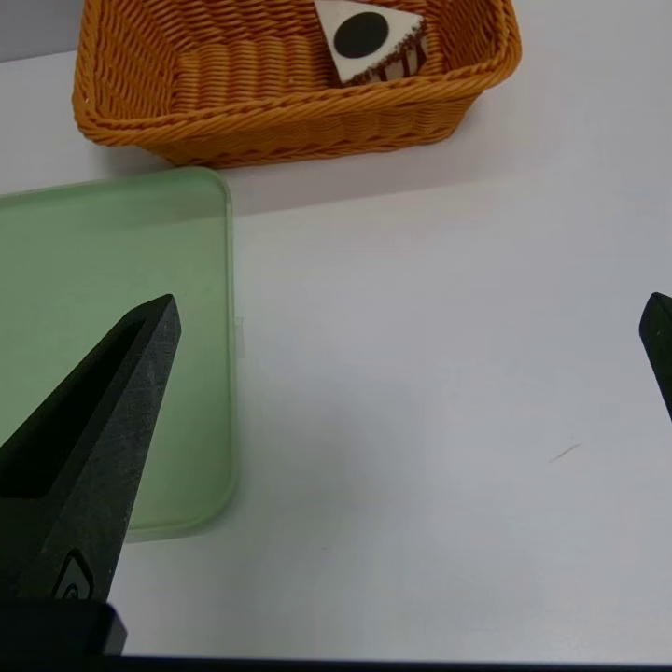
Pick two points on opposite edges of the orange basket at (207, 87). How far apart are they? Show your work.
Physical span ≈ 28.2 cm
Edges: (75, 83), (497, 83)
Apparent span = 497 - 75 = 422 px
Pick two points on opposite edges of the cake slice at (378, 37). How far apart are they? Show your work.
Physical span ≈ 7.1 cm
Edges: (326, 43), (426, 32)
Apparent span = √((426 - 326)² + (43 - 32)²) = 101 px
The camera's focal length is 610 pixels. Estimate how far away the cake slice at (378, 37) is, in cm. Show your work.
Depth = focal length · physical span / apparent span = 610 · 7.1 / 101 = 42.9 cm
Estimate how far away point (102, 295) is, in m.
0.438
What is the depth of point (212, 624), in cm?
34.5
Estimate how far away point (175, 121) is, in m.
0.386
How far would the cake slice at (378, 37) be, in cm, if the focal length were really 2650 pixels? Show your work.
Depth = focal length · physical span / apparent span = 2650 · 7.1 / 101 = 186.3 cm
